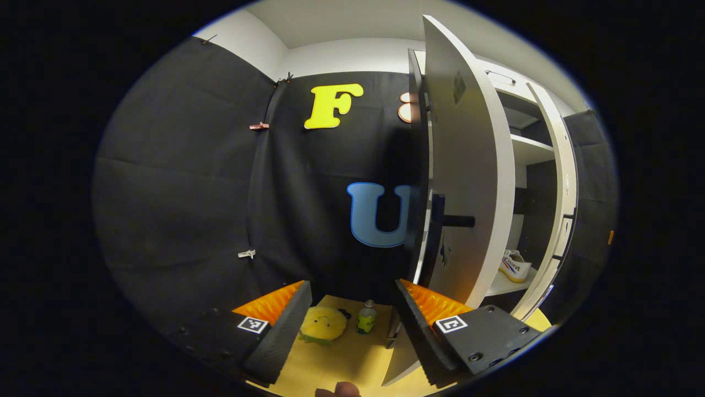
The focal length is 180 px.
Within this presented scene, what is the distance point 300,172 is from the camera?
805 mm

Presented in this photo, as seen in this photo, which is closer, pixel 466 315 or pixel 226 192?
pixel 466 315

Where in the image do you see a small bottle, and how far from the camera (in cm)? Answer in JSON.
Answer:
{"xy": [366, 317], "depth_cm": 53.1}

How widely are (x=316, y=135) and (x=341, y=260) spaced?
2.312 ft

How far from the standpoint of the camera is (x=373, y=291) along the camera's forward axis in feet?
2.610

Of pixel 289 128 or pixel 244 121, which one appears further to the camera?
pixel 289 128

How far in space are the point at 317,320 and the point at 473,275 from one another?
0.606 m

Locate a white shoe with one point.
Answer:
(515, 266)

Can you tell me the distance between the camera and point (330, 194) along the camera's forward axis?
803 mm

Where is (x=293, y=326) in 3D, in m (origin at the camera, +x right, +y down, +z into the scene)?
(-0.039, 0.095, 0.082)

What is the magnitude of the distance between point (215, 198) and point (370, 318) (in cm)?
82.4

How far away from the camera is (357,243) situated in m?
0.797

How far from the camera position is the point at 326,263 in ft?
2.689

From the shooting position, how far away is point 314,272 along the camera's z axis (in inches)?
32.61

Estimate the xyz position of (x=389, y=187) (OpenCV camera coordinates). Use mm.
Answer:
(161, -63, 764)

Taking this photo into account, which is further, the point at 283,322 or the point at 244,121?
the point at 244,121

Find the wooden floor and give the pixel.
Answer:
(352, 364)

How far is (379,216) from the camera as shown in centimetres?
77.9

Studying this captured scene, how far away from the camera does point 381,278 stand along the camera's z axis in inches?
31.03

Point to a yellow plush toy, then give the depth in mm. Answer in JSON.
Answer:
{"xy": [323, 324], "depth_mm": 468}

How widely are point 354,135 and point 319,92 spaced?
0.374 m
